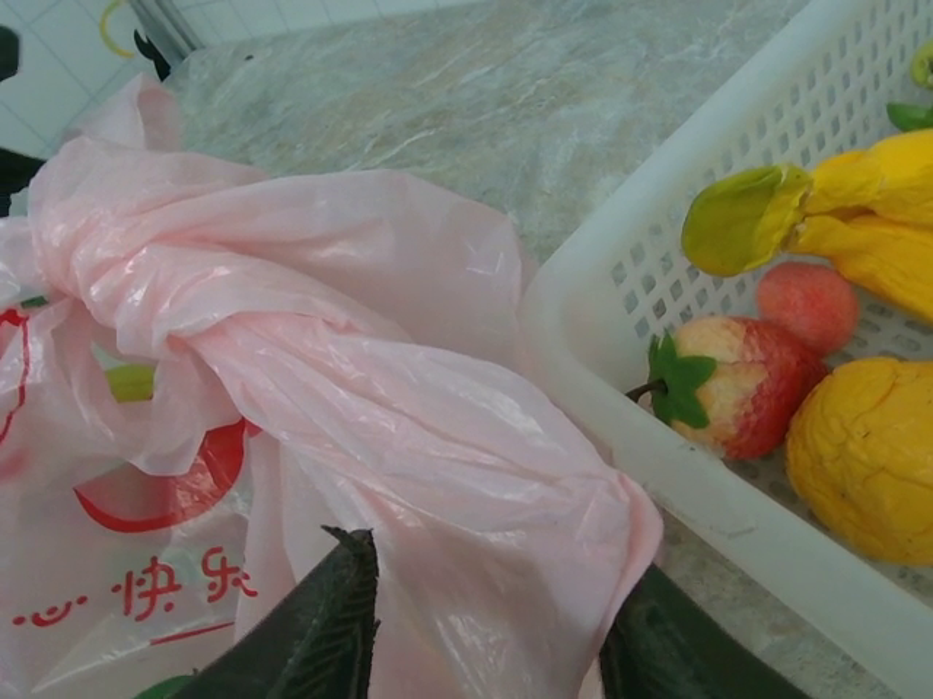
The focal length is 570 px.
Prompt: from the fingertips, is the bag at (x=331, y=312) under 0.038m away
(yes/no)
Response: no

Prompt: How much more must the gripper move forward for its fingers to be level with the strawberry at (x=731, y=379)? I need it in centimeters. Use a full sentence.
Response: Looking down the gripper's axis, the fingertips are behind the strawberry at (x=731, y=379) by 9.7cm.

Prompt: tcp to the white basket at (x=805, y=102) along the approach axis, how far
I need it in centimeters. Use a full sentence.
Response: Only counting the approach direction, the white basket at (x=805, y=102) is forward of the fingertip plane by 17.4cm.

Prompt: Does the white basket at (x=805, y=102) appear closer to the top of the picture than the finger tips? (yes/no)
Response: Yes.

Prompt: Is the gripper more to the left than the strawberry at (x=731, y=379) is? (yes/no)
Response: yes

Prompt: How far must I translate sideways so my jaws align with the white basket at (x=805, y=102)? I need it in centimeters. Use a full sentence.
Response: The side-to-side move that centers the gripper on the white basket at (x=805, y=102) is 12.7cm right.

